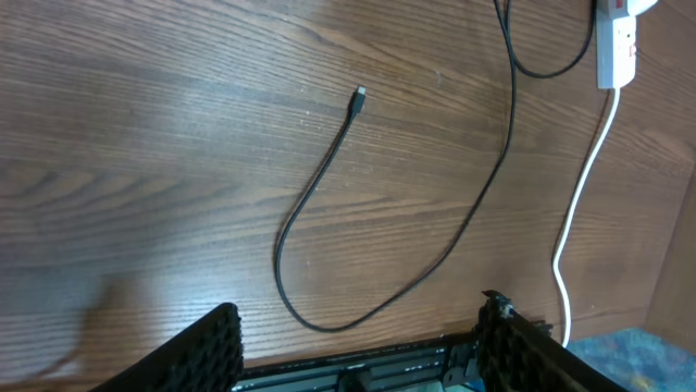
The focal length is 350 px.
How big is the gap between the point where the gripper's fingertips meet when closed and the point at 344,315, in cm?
35.8

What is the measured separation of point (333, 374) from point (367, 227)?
0.18m

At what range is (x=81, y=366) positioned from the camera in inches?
12.51

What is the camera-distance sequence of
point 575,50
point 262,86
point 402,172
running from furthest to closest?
1. point 575,50
2. point 402,172
3. point 262,86

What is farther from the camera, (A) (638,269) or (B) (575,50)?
(A) (638,269)

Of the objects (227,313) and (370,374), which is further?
(370,374)

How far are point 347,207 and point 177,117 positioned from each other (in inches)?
7.64

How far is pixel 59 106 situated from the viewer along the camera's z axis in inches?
10.59

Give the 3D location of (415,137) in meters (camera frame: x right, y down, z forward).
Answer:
(0.080, -0.071, 0.424)

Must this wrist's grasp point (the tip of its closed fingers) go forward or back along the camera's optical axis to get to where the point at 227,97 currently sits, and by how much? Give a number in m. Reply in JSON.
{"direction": "forward", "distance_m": 0.226}

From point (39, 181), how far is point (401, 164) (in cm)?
34.1

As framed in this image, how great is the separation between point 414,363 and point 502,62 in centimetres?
42.0

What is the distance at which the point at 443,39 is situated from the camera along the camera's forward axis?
41.0 cm

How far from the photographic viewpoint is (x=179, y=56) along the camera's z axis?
0.30 meters

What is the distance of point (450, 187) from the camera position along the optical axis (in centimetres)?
46.6

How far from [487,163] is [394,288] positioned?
0.21 metres

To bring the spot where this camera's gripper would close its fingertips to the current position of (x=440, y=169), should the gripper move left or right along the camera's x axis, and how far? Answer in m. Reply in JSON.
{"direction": "right", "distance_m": 0.118}

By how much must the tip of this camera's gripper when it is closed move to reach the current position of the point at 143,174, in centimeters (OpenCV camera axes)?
(-17.8, -5.3, 21.0)

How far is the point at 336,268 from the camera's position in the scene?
1.362ft

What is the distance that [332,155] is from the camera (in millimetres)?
378

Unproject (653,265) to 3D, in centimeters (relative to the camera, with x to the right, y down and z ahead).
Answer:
(68.2, 15.3, 78.4)

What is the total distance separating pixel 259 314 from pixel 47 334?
18.2 centimetres

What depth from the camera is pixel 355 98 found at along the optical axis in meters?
0.37

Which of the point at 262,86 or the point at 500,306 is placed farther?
the point at 262,86

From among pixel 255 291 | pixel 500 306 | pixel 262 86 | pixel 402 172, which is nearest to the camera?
pixel 500 306

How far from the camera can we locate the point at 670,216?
769 millimetres

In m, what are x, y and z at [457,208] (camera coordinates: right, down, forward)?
(0.147, 0.016, 0.479)
